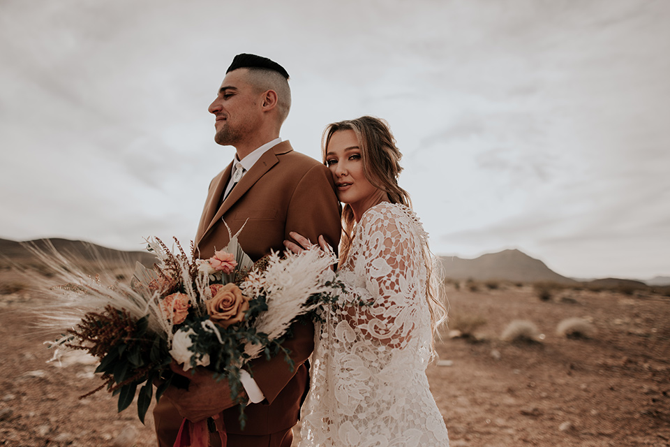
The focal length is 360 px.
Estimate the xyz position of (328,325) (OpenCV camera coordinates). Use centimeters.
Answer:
(-4, 58, 207)

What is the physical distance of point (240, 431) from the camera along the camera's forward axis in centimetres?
197

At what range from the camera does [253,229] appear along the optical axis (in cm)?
219

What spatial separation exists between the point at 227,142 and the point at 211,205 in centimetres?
48

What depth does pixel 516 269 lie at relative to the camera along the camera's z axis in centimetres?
7862

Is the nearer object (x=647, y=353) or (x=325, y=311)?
(x=325, y=311)

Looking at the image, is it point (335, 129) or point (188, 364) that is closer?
point (188, 364)

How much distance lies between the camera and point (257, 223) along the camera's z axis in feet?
7.22

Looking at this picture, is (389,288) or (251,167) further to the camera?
(251,167)

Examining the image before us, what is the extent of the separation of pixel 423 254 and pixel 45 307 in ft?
6.58

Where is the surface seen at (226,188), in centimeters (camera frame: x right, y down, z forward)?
(-80, -26, 267)

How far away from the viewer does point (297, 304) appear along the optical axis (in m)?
1.61

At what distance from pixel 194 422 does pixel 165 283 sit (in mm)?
677

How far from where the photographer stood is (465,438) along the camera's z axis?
462cm

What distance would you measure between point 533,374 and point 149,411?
6763mm

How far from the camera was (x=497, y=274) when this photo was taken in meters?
73.8

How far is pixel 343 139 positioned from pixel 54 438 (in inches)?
170

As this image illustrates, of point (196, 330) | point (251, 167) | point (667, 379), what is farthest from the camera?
point (667, 379)

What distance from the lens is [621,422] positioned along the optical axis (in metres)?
5.09

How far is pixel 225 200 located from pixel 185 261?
719 mm

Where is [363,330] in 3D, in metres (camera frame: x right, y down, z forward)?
(0.16, 0.60, 2.03)

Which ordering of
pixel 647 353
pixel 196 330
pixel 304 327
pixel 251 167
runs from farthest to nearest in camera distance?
pixel 647 353
pixel 251 167
pixel 304 327
pixel 196 330

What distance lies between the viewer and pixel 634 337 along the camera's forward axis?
31.2ft
